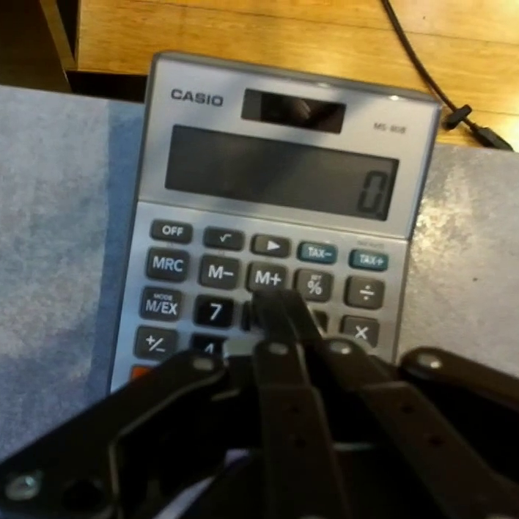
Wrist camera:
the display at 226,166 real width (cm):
2.2
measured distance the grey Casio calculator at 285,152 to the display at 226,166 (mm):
21
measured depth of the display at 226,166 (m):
0.191
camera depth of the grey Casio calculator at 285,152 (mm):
191
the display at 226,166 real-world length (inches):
3.2
